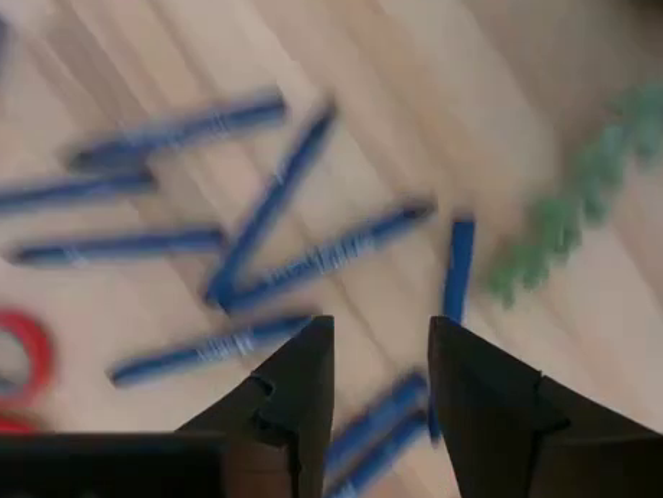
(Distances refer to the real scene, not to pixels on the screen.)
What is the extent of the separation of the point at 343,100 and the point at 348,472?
142 mm

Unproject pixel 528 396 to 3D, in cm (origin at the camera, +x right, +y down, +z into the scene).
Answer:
(2.9, 2.2, 6.7)

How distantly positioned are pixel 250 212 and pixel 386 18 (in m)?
0.084

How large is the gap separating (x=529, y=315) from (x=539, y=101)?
7.6cm

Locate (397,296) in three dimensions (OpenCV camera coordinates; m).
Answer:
(0.024, 0.018, 0.175)

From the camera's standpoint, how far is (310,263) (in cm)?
17.3

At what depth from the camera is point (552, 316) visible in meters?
0.169

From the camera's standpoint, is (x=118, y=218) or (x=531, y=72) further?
(x=118, y=218)

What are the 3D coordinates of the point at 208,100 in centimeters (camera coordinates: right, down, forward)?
(-4.5, -5.4, 17.3)

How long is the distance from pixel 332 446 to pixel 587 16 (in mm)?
180

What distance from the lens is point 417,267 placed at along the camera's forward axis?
0.172m

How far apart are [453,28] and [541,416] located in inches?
5.52

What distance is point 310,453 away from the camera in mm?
70

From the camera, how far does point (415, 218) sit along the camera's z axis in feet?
0.549

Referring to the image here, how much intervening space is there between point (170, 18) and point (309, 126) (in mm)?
64

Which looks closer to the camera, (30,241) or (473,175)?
(473,175)

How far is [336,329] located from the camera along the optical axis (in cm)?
17.9

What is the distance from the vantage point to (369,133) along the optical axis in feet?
0.552

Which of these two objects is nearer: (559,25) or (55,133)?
(559,25)

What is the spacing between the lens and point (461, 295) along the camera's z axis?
168mm

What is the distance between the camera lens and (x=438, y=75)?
0.163 meters
